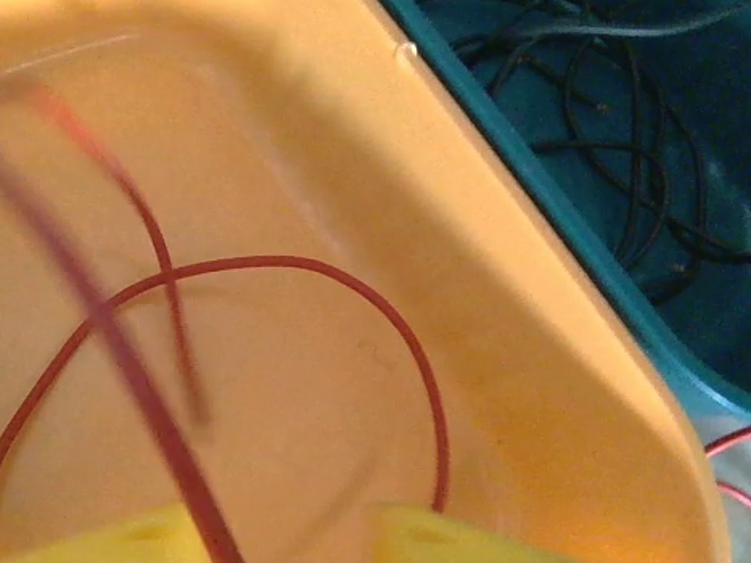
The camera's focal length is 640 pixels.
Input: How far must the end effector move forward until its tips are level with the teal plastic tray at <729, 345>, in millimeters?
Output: 129 mm
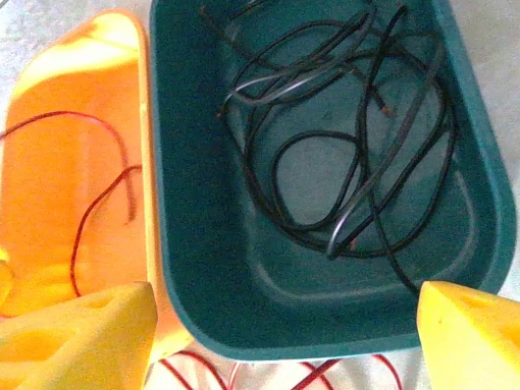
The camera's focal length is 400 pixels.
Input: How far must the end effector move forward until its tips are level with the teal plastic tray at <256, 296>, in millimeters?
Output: 102 mm
